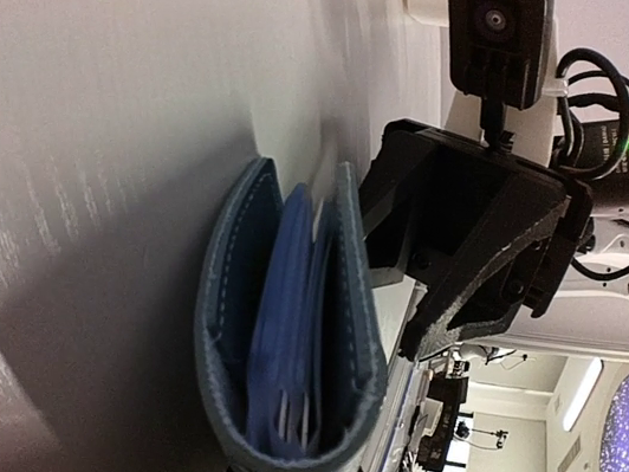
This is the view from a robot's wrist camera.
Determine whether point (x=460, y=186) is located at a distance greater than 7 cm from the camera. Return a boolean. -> True
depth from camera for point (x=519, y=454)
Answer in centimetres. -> About 462.2 cm
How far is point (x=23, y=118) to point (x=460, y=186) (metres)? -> About 0.152 m
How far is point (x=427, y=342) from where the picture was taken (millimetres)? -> About 109 mm
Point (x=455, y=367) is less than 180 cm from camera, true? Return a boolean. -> False
